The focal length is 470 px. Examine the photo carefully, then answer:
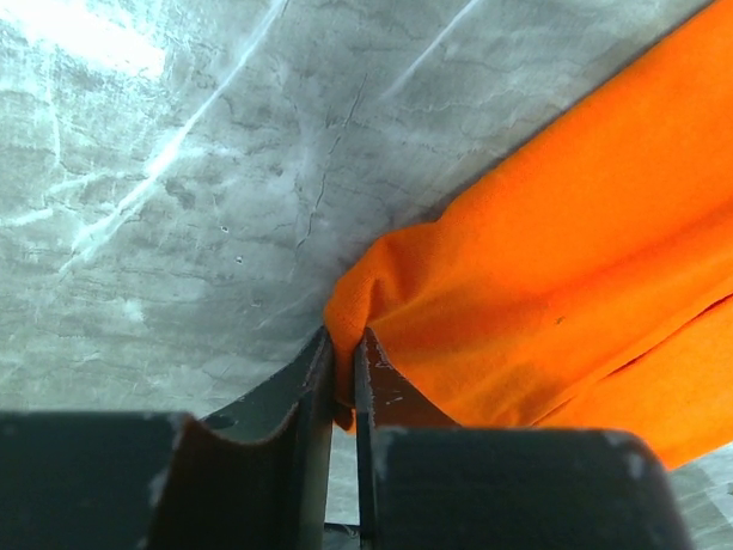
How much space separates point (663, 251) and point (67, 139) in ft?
0.56

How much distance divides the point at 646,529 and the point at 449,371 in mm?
137

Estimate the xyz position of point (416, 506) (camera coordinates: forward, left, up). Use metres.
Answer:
(0.030, -0.003, -0.015)

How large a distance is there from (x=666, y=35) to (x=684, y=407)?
167 millimetres

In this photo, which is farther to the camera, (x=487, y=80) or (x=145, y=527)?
(x=487, y=80)

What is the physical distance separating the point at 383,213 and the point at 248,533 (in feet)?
0.29

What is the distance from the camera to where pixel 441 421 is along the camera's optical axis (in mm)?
78

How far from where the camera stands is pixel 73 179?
0.358ft

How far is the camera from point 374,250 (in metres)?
0.13

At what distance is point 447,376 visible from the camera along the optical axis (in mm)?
166

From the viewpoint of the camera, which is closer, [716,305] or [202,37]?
[202,37]

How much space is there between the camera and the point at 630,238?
147 mm

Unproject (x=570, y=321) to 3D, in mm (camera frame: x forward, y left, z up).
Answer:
(158, -69, -16)

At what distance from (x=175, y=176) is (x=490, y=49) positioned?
8.0cm

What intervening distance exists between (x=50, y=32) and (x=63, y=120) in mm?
17

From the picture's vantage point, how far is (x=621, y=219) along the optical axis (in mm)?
142

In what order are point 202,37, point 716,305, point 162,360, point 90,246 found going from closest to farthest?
point 202,37 → point 90,246 → point 162,360 → point 716,305

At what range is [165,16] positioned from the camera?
0.09m

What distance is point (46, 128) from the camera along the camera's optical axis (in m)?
0.10

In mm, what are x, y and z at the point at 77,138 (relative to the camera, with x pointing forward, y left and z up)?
(104, 65, 31)

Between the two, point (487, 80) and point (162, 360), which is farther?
point (162, 360)

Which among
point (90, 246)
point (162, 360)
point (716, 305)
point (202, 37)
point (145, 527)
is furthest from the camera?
point (716, 305)

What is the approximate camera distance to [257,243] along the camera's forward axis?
0.419ft
